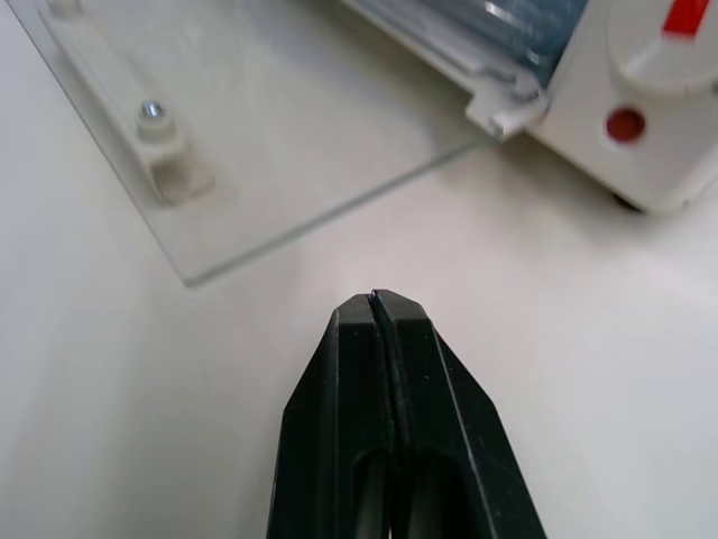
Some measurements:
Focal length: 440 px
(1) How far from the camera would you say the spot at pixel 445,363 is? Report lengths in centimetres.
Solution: The depth is 7 cm.
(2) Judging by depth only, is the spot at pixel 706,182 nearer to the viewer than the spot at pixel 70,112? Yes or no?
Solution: yes
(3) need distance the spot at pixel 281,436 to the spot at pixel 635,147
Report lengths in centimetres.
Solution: That's roughly 15 cm.
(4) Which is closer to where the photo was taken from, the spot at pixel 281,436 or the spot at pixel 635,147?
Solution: Going with the spot at pixel 281,436.
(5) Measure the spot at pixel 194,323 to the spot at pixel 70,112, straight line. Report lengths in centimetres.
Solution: Estimated: 14 cm.
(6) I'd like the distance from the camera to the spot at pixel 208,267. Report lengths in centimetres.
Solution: Approximately 16 cm.
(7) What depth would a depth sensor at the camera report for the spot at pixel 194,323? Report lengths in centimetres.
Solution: Around 15 cm.
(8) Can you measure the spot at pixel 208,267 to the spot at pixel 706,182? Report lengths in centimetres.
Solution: ~17 cm
